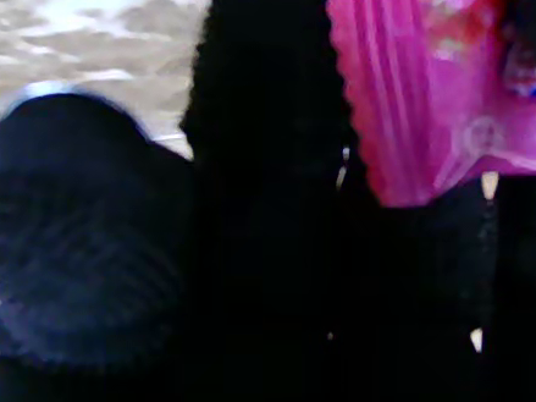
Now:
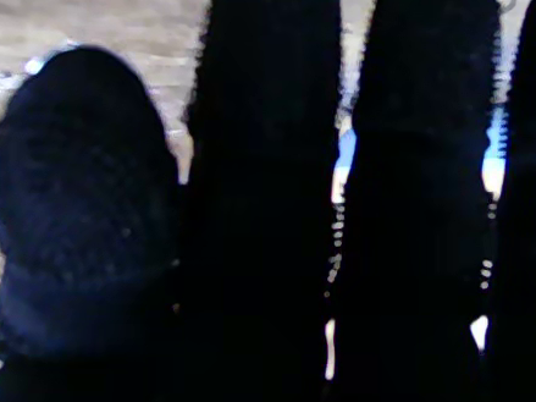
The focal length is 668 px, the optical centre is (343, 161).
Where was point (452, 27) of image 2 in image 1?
moved
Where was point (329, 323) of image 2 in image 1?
moved
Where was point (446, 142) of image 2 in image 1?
moved
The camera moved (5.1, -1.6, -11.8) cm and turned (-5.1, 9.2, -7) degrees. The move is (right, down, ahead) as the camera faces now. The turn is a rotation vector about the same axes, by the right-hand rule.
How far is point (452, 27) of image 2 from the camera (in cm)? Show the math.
In image 1: it moved, so can't triangulate
Depth by eye ≈ 9.2 cm
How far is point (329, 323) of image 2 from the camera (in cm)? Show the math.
In image 1: it moved, so can't triangulate
Depth by eye ≈ 10.0 cm
